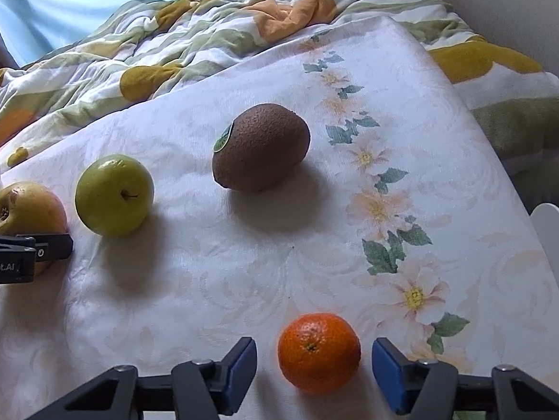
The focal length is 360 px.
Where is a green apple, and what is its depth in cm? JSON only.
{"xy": [115, 190], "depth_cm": 18.4}
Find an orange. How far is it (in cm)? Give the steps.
Position in the image: (320, 350)
Endpoints: (278, 353), (360, 353)
Size in the image = 360 - 278 = 82 px
Actual size ≈ 3.4 cm
Depth = focal length · actual size / size in the image = 360 · 3.4 / 82 = 14.9 cm
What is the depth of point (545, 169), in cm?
43.7
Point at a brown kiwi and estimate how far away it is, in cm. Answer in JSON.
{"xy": [266, 140], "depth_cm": 18.9}
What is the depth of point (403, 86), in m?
0.238
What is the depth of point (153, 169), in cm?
23.9
